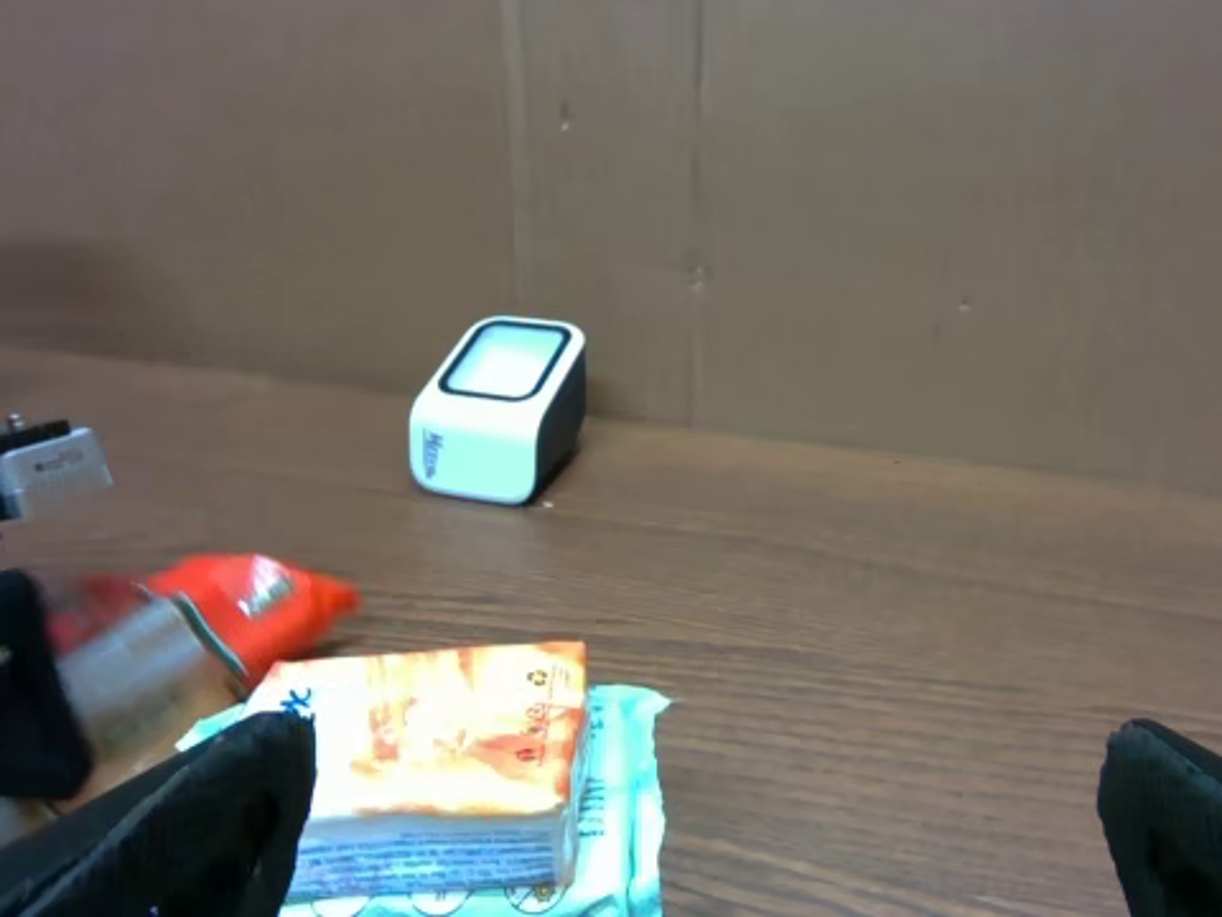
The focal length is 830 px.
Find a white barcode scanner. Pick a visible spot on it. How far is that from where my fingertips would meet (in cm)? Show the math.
Where the fingertips would meet: pixel (709, 759), depth ≈ 9.5 cm
White barcode scanner: pixel (500, 406), depth ≈ 52.2 cm
Ahead = object depth - fingertip depth = 52.2 - 9.5 = 42.7 cm
Right of the fingertips ≈ -13.3 cm
Down from the fingertips ≈ -6.6 cm
Straight-line distance = √(ahead² + right² + down²) = √(42.7² + (-13.3)² + (-6.6)²) = 45.2 cm
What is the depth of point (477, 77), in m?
0.594
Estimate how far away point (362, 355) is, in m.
0.716
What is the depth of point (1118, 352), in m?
0.559
